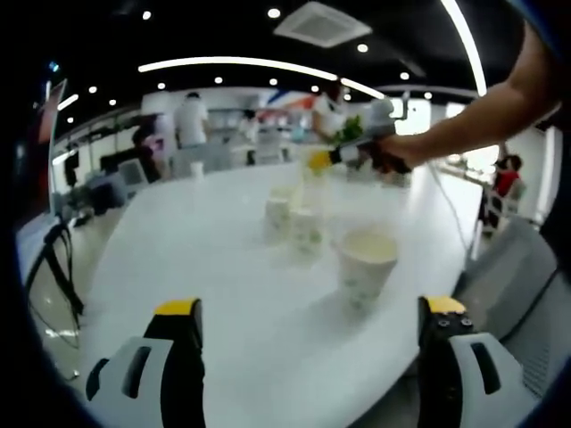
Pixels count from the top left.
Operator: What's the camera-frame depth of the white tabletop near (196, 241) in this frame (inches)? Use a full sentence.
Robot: The range from the camera to the white tabletop near (196, 241) is 14.2 in.
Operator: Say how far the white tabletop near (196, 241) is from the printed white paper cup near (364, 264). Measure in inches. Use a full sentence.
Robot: As the crow flies, the white tabletop near (196, 241) to the printed white paper cup near (364, 264) is 13.5 in.
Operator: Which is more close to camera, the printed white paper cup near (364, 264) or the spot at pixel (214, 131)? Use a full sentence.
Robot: Weighing the printed white paper cup near (364, 264) against the spot at pixel (214, 131) for camera distance, the nearer is the printed white paper cup near (364, 264).
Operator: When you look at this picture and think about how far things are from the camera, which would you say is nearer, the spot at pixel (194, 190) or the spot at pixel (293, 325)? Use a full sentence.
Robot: Measured from the camera, the closer of the spot at pixel (194, 190) and the spot at pixel (293, 325) is the spot at pixel (293, 325).
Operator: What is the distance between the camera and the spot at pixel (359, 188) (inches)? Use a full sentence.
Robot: The distance from the camera to the spot at pixel (359, 188) is 30.0 in.
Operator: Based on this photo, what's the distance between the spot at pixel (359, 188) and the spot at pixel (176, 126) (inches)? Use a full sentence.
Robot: From the spot at pixel (359, 188) to the spot at pixel (176, 126) it is 96.9 in.
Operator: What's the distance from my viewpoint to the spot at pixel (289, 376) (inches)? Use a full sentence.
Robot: The spot at pixel (289, 376) appears at a camera distance of 5.6 in.
